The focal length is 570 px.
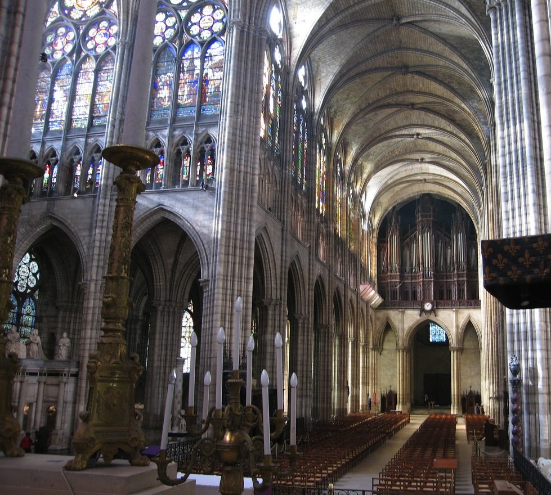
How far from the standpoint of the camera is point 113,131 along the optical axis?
21.0 meters

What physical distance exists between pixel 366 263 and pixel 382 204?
7111 millimetres

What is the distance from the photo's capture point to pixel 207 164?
68.9ft

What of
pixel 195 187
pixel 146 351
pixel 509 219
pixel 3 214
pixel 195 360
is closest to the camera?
pixel 195 360

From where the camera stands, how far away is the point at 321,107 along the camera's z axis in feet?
101

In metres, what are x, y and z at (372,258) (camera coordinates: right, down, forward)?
(8.28, 0.94, 48.95)

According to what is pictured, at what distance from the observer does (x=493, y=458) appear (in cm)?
1503

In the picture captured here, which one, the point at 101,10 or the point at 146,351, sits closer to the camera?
the point at 101,10

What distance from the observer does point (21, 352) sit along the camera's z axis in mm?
18211

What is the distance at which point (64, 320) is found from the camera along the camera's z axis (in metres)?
23.8

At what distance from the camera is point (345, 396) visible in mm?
37049

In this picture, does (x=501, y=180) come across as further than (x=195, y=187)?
No

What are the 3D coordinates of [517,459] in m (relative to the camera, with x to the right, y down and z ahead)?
(5.77, 5.06, 13.63)

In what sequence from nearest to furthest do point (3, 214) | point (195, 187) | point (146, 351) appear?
point (3, 214), point (195, 187), point (146, 351)

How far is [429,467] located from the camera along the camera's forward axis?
12.3 metres

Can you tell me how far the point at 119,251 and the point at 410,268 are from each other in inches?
1804

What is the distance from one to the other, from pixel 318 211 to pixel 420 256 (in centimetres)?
1874

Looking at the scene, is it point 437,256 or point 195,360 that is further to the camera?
point 437,256

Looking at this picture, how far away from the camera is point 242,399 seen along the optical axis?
1975 cm

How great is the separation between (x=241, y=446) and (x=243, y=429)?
26 centimetres

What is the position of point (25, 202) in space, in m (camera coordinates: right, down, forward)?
(-2.45, -0.44, 5.60)

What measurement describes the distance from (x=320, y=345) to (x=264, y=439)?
2919 centimetres

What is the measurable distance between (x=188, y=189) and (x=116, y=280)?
1638 centimetres
